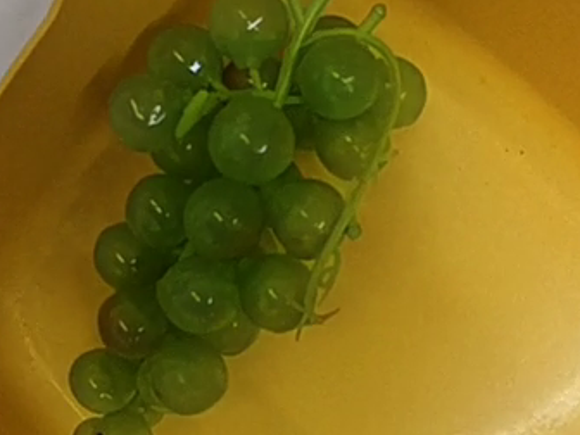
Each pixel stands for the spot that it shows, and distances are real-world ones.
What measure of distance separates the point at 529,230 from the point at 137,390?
117mm

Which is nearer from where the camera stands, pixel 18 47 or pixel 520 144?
pixel 520 144

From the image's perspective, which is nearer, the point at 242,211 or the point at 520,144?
the point at 242,211

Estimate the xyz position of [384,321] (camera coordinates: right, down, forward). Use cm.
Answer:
(2.7, 3.0, 16.5)

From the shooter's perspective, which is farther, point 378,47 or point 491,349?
point 491,349

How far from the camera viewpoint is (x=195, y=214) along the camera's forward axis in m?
0.126

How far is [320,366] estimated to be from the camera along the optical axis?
0.170 m

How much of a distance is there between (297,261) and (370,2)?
0.073m

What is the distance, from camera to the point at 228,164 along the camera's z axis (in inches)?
4.82

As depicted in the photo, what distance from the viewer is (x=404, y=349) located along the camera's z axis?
165 millimetres

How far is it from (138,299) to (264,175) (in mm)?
48

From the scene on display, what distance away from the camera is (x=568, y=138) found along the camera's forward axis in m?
0.144

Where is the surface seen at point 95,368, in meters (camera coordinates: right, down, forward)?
(-0.052, 0.041, 0.148)

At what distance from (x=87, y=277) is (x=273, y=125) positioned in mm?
91

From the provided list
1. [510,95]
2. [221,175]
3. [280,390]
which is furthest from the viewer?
[280,390]

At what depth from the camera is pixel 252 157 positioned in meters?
0.121

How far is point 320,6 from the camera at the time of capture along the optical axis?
0.128m

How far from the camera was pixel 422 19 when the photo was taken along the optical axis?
148 mm

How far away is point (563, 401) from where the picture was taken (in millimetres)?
159

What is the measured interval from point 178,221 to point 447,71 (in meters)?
0.082

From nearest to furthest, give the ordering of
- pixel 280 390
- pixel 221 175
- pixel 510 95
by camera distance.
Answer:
pixel 221 175
pixel 510 95
pixel 280 390

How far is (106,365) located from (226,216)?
5.9cm

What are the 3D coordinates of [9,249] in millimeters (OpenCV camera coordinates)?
(-87, 11, 168)
